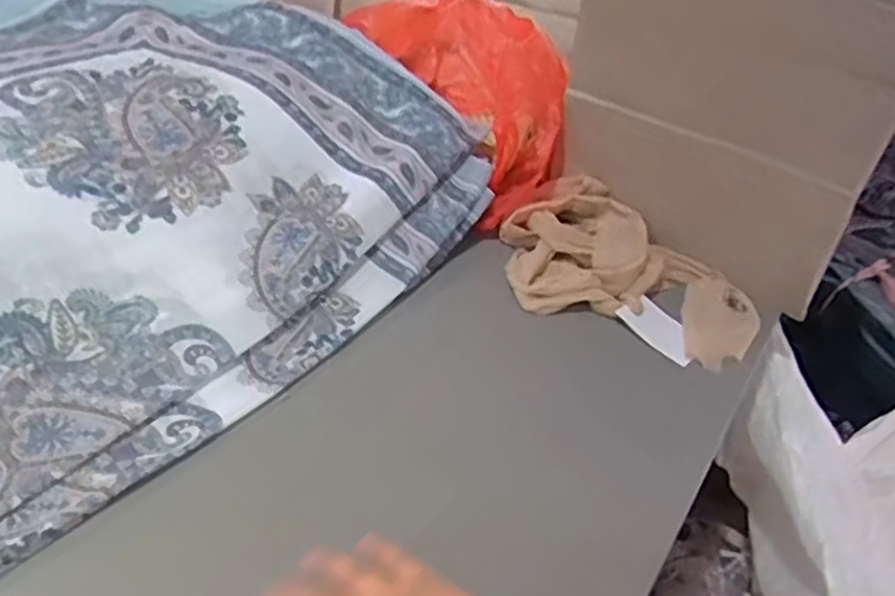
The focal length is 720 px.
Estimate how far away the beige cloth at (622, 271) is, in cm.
67.6
